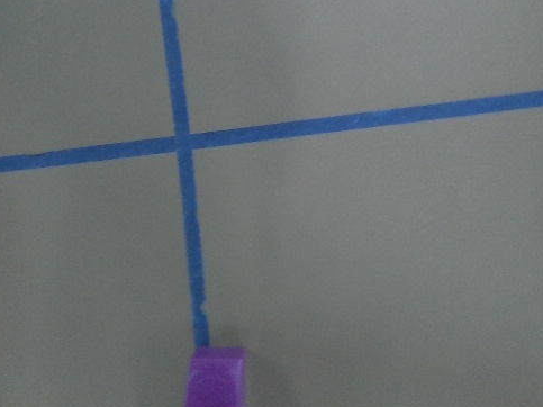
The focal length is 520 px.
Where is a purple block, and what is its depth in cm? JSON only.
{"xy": [216, 380], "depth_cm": 30.0}
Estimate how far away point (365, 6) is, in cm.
32.5
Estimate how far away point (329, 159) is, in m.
0.323
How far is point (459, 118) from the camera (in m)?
0.320
